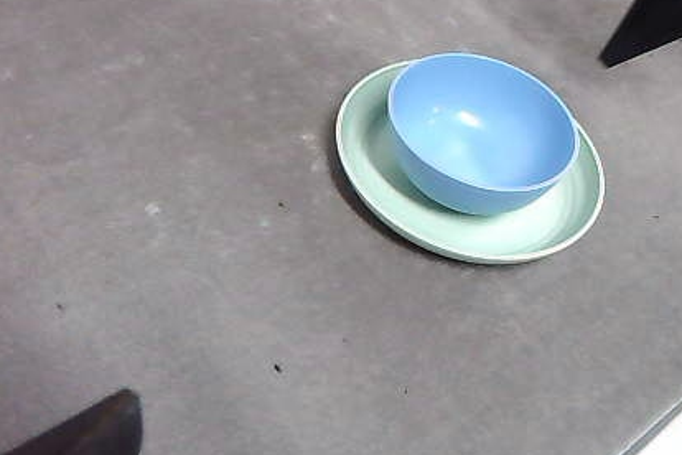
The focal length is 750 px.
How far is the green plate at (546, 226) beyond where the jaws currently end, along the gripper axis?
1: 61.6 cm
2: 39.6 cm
2: 39.6 cm

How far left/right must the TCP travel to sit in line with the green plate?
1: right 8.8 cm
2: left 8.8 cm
1: right 8.8 cm

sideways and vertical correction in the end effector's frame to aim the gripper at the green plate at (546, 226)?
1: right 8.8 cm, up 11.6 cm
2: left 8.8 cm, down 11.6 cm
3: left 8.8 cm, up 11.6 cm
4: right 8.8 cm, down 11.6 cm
4: right 8.8 cm, down 11.6 cm

